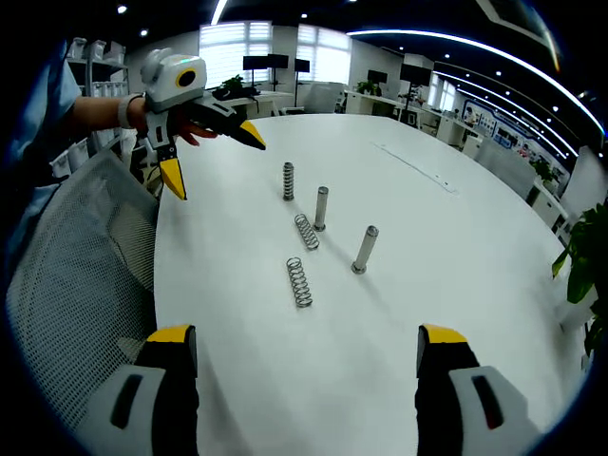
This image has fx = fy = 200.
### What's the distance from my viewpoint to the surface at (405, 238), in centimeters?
25.8 centimeters

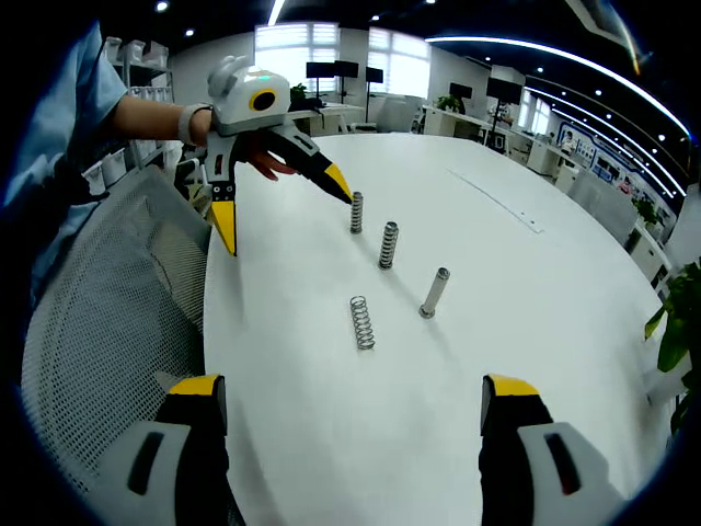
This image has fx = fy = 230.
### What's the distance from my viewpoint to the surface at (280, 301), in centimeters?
23.4 centimeters

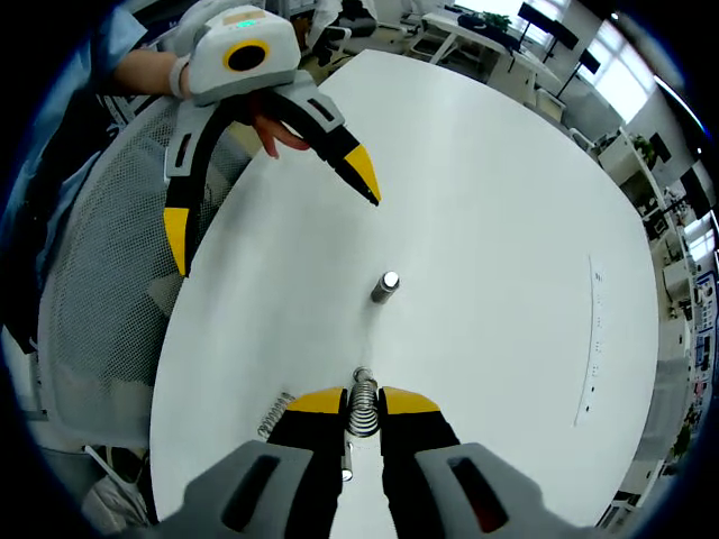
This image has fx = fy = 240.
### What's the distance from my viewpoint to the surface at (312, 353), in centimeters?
21.1 centimeters

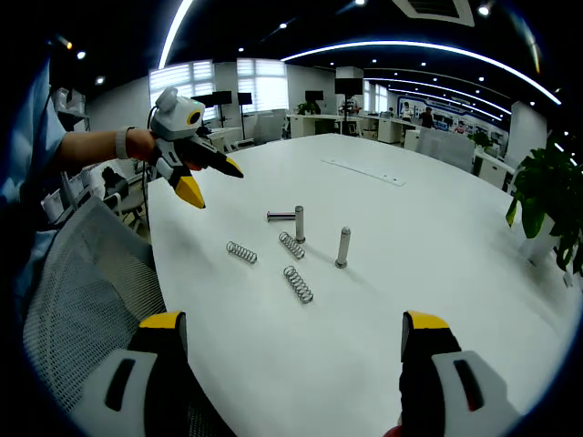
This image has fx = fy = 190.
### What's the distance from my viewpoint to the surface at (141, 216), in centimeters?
176.6 centimeters

